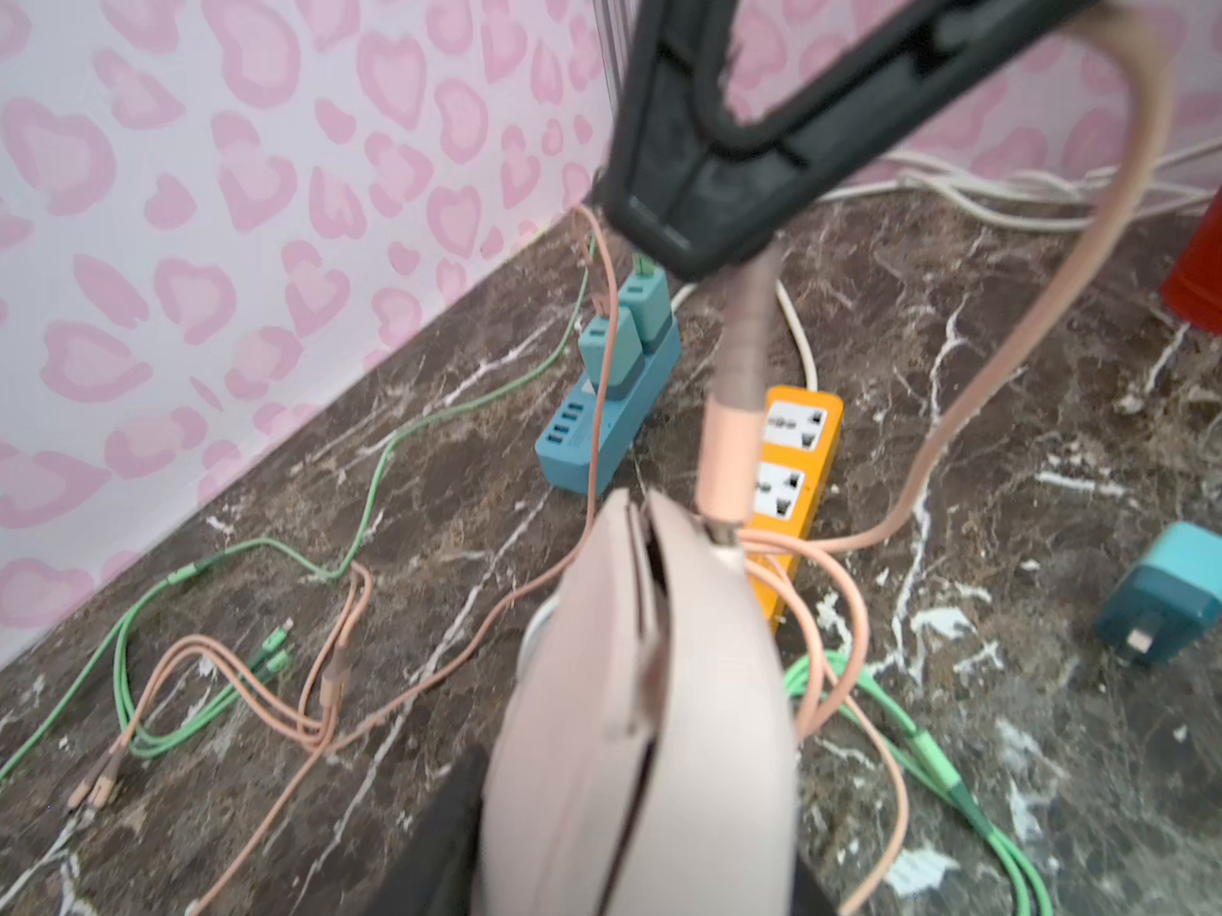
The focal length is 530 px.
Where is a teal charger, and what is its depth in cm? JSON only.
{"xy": [1167, 601], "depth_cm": 21.6}
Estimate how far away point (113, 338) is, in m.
0.420
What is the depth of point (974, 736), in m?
0.236
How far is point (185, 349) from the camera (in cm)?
45.6
